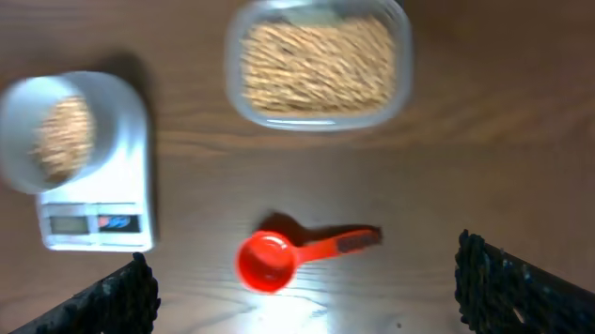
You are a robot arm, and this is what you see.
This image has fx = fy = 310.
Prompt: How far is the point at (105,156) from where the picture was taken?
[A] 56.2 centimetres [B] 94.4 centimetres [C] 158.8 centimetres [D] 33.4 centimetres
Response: [D]

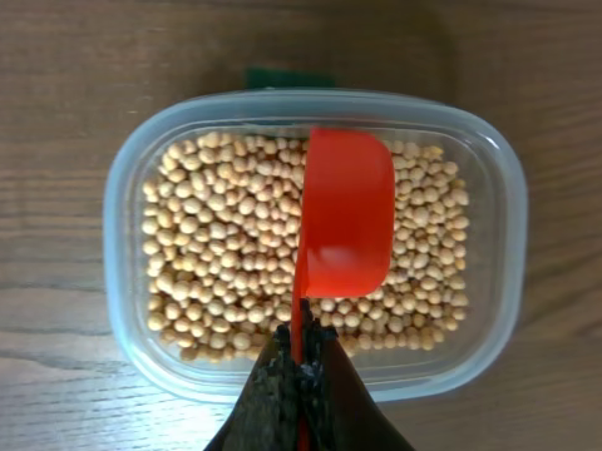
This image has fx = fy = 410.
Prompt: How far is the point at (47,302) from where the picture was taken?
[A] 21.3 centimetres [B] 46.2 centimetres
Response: [A]

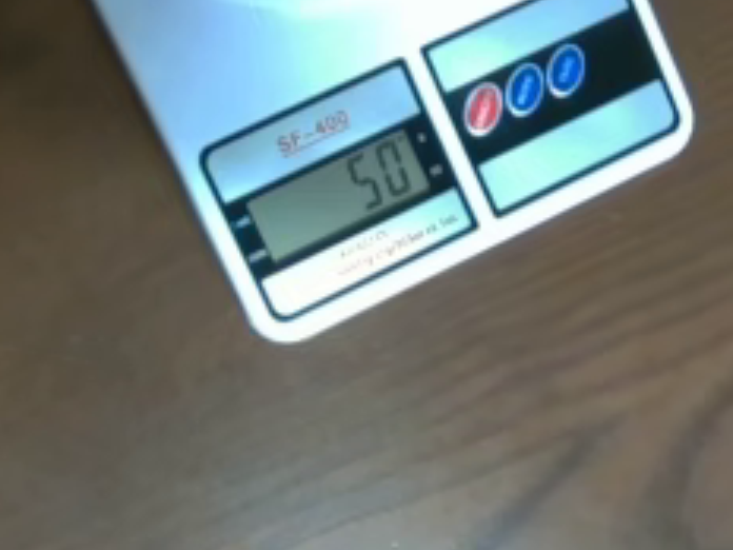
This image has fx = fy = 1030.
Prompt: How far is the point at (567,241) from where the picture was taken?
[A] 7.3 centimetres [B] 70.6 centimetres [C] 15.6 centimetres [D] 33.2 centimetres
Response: [D]

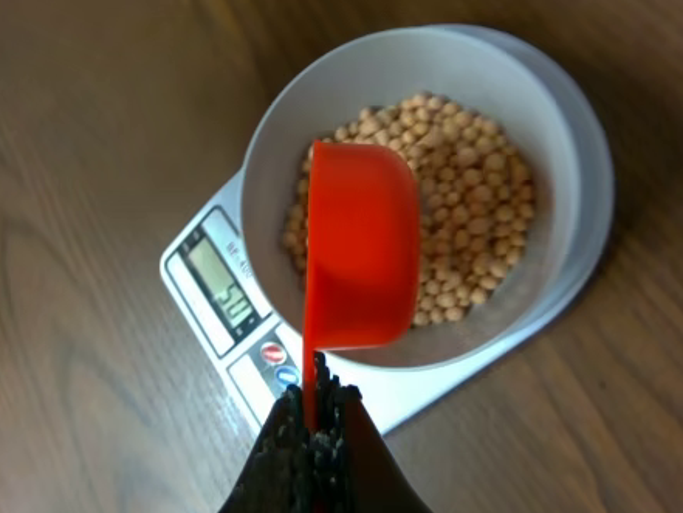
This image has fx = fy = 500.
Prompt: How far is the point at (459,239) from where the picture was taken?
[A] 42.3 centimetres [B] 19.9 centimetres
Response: [B]

